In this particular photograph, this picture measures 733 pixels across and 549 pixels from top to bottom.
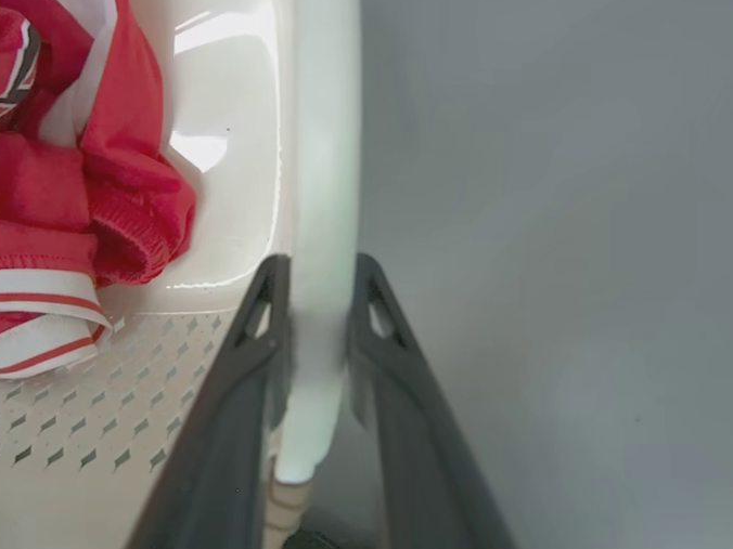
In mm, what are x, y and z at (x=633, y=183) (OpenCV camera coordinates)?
(194, -68, 408)

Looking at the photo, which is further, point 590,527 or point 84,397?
point 590,527

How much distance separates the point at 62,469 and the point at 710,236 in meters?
0.438

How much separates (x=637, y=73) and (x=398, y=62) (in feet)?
0.550

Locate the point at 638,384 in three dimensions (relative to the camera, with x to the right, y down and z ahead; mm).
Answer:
(210, 85, 447)

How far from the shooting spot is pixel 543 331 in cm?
44.3

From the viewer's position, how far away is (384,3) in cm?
38.5

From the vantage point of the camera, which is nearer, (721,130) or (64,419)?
(64,419)

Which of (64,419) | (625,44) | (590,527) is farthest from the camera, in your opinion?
(590,527)

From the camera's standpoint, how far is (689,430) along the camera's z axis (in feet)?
1.482

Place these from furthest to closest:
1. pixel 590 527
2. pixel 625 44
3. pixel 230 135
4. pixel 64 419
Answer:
1. pixel 590 527
2. pixel 625 44
3. pixel 230 135
4. pixel 64 419

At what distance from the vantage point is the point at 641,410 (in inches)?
17.78

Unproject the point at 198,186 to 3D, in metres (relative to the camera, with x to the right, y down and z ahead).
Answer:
(-0.086, -0.045, 0.263)

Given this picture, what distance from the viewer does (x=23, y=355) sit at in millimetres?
209

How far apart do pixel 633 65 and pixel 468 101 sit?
4.52 inches

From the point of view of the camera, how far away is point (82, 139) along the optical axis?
219mm

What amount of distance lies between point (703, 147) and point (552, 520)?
0.320m

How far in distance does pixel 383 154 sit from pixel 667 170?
8.08 inches

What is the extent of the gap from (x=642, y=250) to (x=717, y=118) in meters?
0.105

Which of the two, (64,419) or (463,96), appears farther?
(463,96)

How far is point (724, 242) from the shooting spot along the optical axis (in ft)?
1.360

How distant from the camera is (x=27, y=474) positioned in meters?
0.184

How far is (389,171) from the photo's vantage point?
0.419 m
